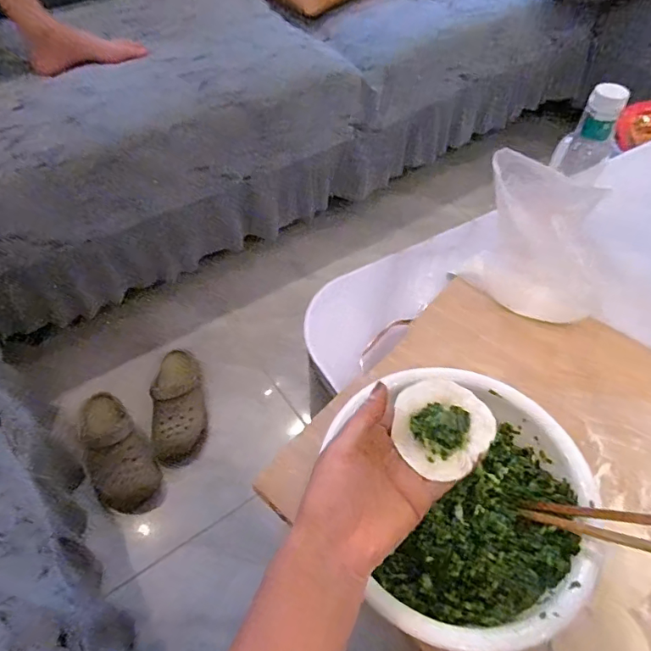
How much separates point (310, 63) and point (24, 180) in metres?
0.716

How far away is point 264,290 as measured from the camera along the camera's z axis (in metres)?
1.458

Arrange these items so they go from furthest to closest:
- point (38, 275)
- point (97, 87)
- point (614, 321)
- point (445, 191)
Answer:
point (445, 191) → point (97, 87) → point (38, 275) → point (614, 321)

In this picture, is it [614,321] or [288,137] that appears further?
[288,137]

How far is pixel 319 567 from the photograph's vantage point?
0.296 metres

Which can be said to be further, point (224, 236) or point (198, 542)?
point (224, 236)

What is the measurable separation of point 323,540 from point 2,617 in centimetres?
38.7

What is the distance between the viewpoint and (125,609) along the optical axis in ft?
2.808

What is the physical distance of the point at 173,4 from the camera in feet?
4.580

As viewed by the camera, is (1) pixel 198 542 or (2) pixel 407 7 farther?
(2) pixel 407 7

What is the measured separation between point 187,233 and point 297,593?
1.067 meters

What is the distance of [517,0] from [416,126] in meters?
0.471

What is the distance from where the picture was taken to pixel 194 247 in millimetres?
1260

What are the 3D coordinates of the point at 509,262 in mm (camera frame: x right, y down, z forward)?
(214, -74, 569)

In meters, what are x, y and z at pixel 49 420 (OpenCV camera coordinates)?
(-0.598, 0.205, 1.059)

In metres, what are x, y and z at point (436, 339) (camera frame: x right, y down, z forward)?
(0.131, 0.017, 0.577)

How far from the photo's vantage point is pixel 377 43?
1.285m

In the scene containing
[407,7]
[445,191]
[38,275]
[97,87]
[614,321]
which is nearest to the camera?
[614,321]

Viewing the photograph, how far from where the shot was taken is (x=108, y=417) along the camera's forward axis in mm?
1015

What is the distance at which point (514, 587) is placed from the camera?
35.9 centimetres

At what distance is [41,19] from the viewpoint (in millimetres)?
1098

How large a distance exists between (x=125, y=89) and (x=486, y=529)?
1.297 m

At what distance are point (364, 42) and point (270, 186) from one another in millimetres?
456
